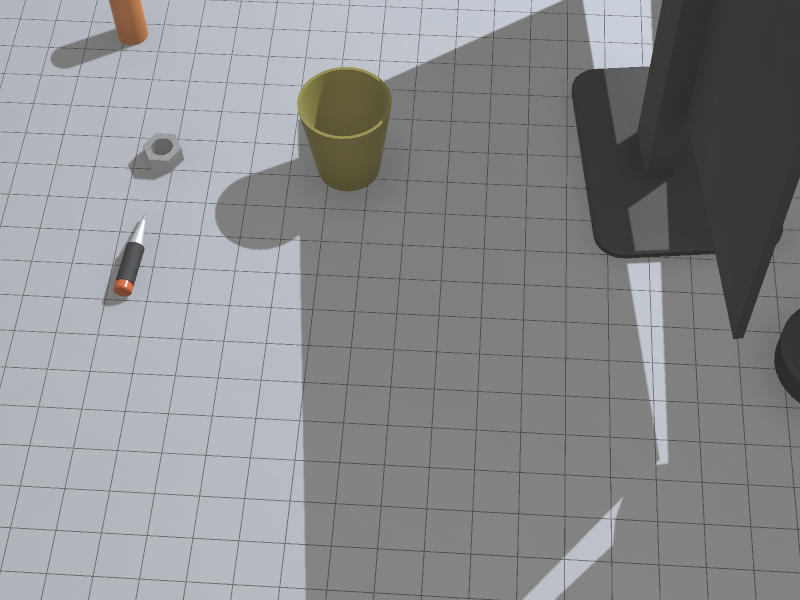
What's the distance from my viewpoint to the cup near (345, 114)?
133 centimetres
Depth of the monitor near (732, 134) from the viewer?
111 centimetres
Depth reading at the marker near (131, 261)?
127 centimetres
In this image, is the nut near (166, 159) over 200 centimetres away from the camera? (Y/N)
N
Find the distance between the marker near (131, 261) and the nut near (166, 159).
12 centimetres
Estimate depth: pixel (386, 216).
132 centimetres
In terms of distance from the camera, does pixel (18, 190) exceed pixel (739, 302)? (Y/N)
Y
